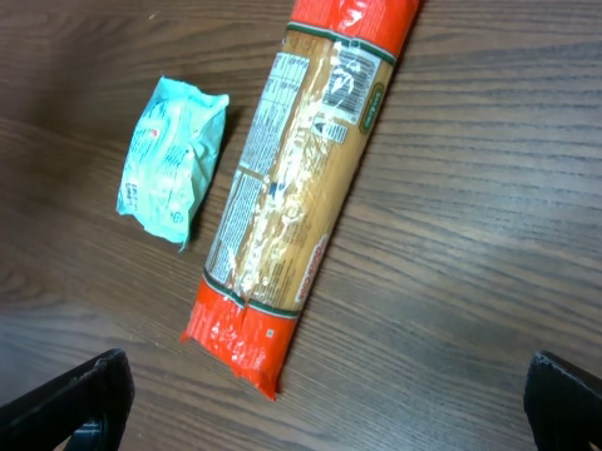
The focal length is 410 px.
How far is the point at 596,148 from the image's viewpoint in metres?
0.216

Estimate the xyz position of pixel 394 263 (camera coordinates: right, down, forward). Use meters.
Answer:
(0.062, 0.025, 0.267)

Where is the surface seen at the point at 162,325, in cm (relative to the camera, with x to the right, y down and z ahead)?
(-11.9, 8.6, 36.0)

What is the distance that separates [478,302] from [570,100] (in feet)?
0.424

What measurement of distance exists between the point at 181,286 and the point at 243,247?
0.106 m

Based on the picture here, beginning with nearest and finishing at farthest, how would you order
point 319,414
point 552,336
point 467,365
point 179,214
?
point 552,336 < point 467,365 < point 319,414 < point 179,214

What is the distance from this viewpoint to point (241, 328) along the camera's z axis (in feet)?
0.914

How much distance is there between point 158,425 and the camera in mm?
356

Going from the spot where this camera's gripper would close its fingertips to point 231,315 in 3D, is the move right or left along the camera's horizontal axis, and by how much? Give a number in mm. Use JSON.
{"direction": "left", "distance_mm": 53}

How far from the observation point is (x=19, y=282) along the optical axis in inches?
18.17

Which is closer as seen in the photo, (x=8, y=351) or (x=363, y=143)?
(x=363, y=143)

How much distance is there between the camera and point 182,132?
321mm

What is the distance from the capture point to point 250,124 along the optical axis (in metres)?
0.327

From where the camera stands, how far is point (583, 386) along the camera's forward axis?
0.071 meters

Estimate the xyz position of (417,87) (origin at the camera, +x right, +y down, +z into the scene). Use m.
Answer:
(0.077, -0.092, 0.265)

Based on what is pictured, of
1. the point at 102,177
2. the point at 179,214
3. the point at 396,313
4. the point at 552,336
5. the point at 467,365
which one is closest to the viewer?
the point at 552,336

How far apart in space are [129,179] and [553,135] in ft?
1.013

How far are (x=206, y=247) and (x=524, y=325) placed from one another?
0.240 meters

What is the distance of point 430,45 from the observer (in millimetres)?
262

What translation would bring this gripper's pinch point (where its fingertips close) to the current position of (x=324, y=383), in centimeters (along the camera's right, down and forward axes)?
(1.1, 7.7, 19.2)

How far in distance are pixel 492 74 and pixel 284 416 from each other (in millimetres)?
274

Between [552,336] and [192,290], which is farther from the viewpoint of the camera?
[192,290]

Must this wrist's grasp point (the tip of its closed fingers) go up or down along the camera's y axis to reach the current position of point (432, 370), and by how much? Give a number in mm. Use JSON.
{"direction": "down", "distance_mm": 57}

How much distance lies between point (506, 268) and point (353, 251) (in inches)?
3.86

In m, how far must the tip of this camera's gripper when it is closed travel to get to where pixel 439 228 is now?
0.183

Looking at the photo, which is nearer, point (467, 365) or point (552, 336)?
point (552, 336)

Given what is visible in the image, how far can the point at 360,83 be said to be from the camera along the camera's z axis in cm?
25.4
